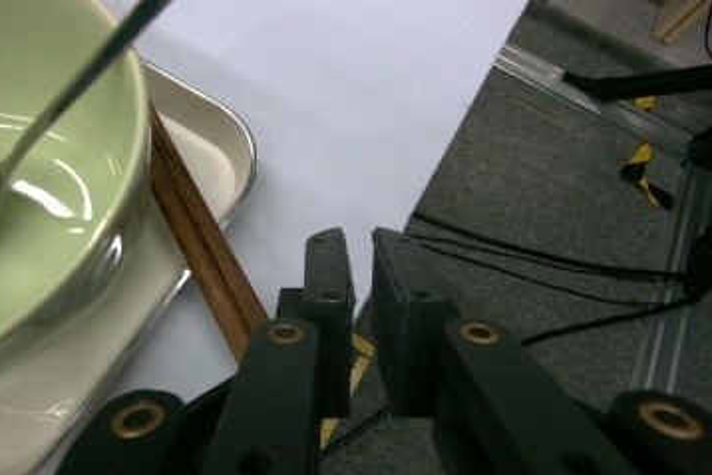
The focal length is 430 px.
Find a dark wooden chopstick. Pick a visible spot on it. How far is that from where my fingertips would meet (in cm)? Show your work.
Where the fingertips would meet: at (355, 271), depth ~ 11.2 cm
Dark wooden chopstick: at (217, 273), depth ~ 14.2 cm
Ahead = object depth - fingertip depth = 14.2 - 11.2 = 3.0 cm
Right of the fingertips ~ -4.3 cm
Down from the fingertips ~ 0.3 cm
Straight-line distance = sqrt(ahead**2 + right**2 + down**2) = sqrt(3.0**2 + (-4.3)**2 + 0.3**2) = 5.3 cm
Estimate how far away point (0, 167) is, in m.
0.127
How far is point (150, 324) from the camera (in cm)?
13.5
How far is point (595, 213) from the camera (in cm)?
94.1
